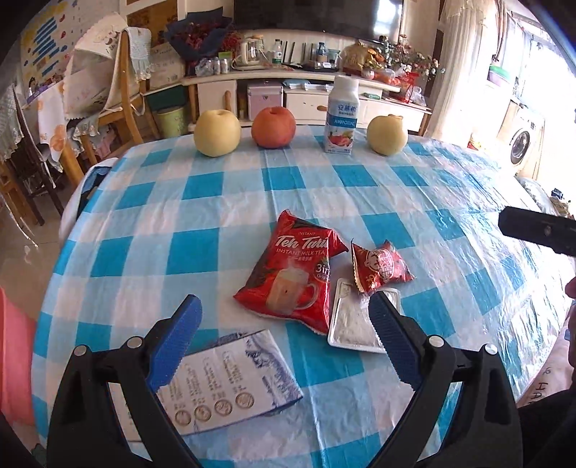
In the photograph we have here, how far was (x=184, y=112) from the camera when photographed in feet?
4.016

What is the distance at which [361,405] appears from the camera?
12.5 cm

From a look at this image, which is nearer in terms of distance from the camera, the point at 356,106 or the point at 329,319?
the point at 329,319

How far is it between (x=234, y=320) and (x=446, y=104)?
6.383ft

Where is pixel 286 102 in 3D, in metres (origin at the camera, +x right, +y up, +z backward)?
(0.010, 0.831, -1.198)

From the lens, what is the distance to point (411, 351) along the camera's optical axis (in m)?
0.063

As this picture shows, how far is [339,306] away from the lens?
173 mm

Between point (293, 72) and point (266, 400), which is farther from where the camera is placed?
point (293, 72)

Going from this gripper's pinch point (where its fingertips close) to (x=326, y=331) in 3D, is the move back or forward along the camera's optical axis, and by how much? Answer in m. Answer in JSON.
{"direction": "forward", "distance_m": 0.029}

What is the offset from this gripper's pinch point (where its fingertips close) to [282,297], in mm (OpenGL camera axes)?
(-2, -14, -37)

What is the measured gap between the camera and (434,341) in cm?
6.2

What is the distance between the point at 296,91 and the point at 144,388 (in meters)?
1.460

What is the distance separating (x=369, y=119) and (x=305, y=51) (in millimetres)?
695

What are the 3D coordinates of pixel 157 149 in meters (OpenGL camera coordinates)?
(-0.256, 0.174, -0.368)

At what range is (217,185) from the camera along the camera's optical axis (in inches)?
11.33

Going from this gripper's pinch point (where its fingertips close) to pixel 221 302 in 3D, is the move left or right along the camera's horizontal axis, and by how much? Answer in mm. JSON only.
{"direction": "left", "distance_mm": 55}

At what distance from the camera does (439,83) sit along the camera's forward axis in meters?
1.097

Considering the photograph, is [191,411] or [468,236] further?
[468,236]

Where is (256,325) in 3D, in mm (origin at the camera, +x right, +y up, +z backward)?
(-23, -74, -170)

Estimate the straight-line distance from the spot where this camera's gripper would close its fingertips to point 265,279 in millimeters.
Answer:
55

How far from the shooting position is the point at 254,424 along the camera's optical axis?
11.6 cm

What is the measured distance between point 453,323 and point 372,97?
5.060ft

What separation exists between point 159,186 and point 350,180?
284 millimetres

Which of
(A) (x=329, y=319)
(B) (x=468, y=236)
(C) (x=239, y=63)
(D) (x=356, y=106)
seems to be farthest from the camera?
(C) (x=239, y=63)

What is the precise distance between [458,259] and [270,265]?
0.238 metres

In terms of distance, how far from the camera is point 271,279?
0.181 m

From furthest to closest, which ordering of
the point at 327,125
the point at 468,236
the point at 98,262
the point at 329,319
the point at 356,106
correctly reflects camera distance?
the point at 327,125 > the point at 356,106 > the point at 468,236 > the point at 98,262 > the point at 329,319
